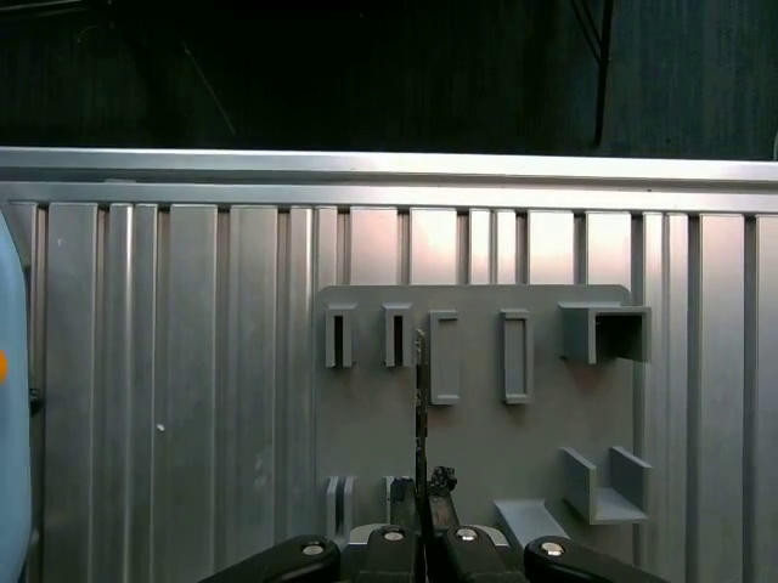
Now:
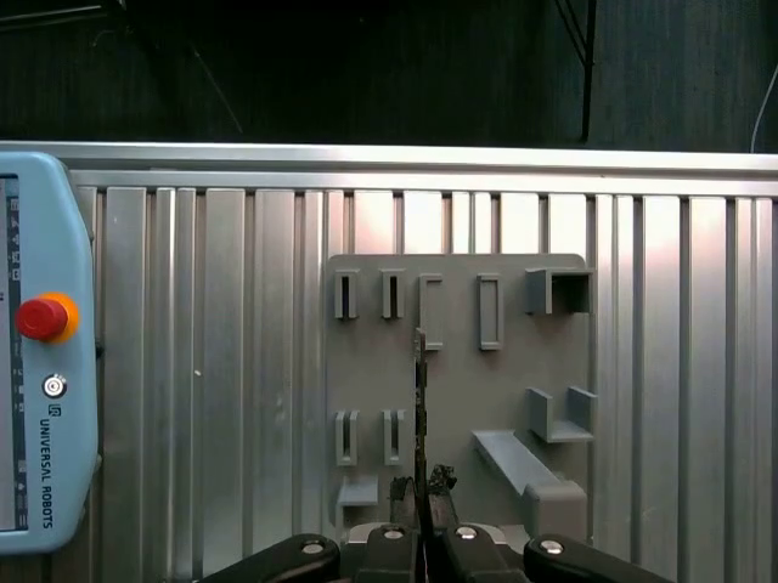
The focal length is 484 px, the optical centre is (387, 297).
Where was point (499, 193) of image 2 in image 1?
[525, 210]
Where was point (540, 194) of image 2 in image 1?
[575, 212]
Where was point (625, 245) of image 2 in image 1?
[678, 275]
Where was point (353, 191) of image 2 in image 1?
[348, 207]
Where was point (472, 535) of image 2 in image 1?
on the gripper
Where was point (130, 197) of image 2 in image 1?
[78, 214]
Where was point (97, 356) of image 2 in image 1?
[35, 408]
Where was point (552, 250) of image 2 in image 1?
[590, 281]
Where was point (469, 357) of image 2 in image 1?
[491, 413]
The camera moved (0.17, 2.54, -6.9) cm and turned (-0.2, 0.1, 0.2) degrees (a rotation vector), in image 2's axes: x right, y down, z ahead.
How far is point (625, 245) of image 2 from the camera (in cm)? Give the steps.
Same point in image 1: (678, 275)
Lens distortion: small
Without the rotation = (678, 275) rotated by (0.2, -0.1, -0.2) degrees = (677, 272)
Shift in x = 677 - 625 = 52 px
Pixels from centre = 677 - 387 = 290 px
Depth = (focal length * move right - pixels from centre * move ahead) / shift = (484 * 0.17 - 290 * (-6.9)) / 52 = (82.28 - (-2001)) / 52 = 2083.28 / 52 = 40.1 cm
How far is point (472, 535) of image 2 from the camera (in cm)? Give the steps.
Same point in image 1: it moves with the camera, so can't triangulate
Depth by eye ~ 11.5 cm
